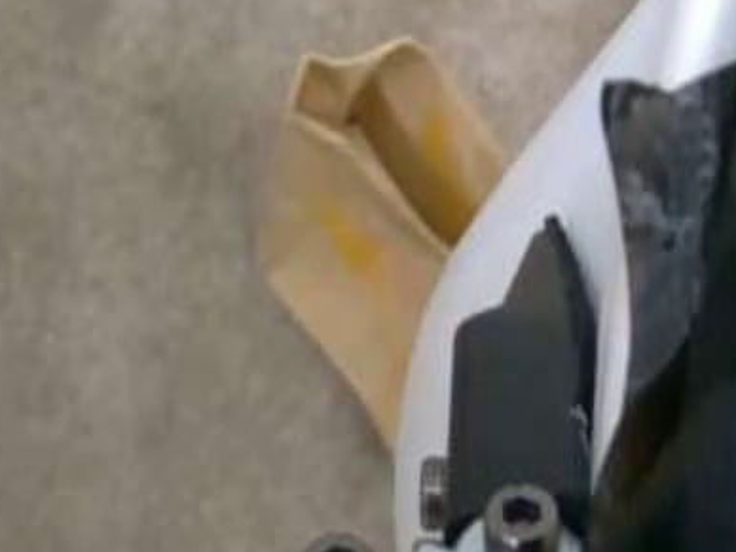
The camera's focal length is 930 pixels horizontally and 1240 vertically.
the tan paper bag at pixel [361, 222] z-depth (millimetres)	477
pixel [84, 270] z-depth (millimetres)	472
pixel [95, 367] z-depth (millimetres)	460
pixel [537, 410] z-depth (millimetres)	108
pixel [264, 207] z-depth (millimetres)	511
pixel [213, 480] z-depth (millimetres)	462
